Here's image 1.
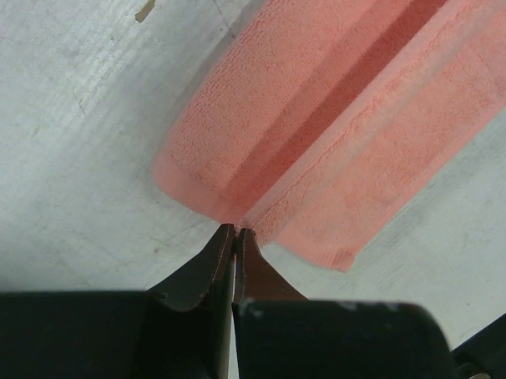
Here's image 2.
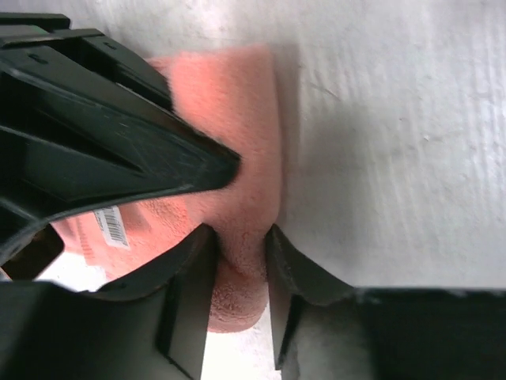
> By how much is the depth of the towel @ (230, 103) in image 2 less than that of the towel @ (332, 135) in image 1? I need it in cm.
6.4 centimeters
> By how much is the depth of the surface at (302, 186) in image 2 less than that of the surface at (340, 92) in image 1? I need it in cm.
2.2 centimeters
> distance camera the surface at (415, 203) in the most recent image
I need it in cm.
roughly 12.4 centimeters
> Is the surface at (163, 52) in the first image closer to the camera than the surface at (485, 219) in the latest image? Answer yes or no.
no
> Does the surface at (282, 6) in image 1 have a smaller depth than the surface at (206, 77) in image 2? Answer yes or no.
no
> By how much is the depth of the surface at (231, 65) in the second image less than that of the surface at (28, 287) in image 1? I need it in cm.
7.9 centimeters
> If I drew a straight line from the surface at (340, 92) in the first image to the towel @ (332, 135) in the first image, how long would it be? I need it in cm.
roughly 2.2 centimeters
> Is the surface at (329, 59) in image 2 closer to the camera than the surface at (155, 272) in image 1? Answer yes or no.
yes
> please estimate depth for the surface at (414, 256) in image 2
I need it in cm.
roughly 13.1 centimeters
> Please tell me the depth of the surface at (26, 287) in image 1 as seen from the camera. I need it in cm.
roughly 18.6 centimeters
